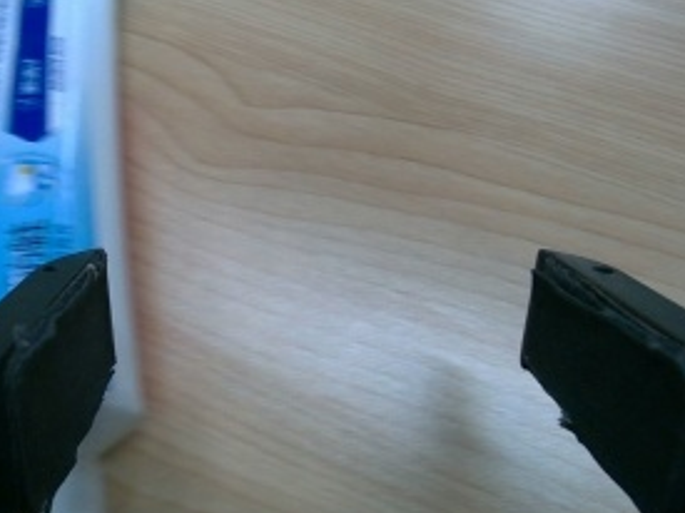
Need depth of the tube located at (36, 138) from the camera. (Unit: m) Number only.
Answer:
0.126
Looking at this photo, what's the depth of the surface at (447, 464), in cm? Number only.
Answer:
13.1
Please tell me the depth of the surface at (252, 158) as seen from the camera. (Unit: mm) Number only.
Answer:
162
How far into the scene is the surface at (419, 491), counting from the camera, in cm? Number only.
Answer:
12.8
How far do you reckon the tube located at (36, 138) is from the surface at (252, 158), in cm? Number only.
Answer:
6.1
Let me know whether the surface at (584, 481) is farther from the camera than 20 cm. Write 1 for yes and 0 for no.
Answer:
0
